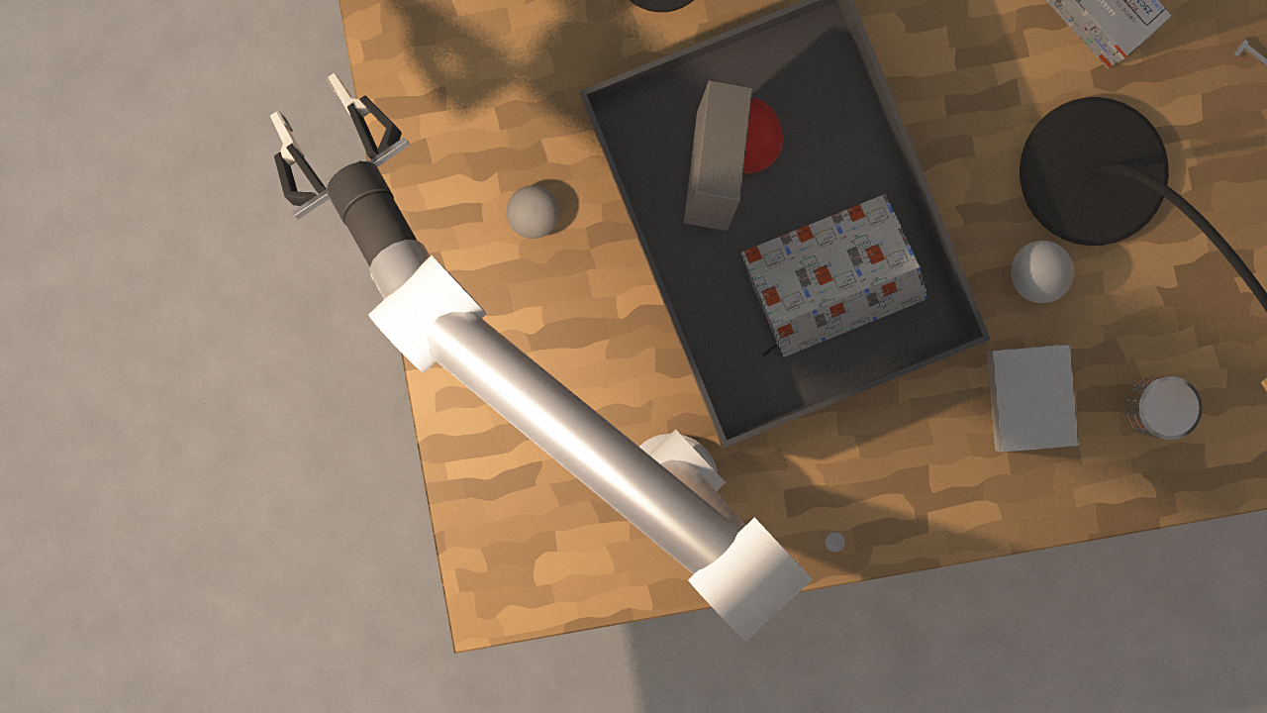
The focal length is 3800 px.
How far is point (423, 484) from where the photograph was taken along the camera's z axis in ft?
15.334

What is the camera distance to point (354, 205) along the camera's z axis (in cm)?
366.3

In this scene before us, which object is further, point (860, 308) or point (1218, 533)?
point (1218, 533)

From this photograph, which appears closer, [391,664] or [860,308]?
[860,308]

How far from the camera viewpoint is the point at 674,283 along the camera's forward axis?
4.066 metres

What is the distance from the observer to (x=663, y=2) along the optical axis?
13.269ft

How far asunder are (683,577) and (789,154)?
18.38 inches

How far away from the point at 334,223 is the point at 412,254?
1065 millimetres

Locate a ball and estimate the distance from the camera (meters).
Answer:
(1042,271), 4.002 meters

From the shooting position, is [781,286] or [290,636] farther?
[290,636]

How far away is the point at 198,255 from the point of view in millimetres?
4674

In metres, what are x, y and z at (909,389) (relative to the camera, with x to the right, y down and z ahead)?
(0.295, 0.036, 4.069)

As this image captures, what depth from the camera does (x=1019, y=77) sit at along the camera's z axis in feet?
13.348

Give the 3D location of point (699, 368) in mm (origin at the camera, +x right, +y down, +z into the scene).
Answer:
(71, 13, 4066)

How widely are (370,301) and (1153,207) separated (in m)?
1.081

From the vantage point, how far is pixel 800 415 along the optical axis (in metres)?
3.949

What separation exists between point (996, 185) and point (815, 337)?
0.869 ft

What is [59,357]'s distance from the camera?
184.00 inches
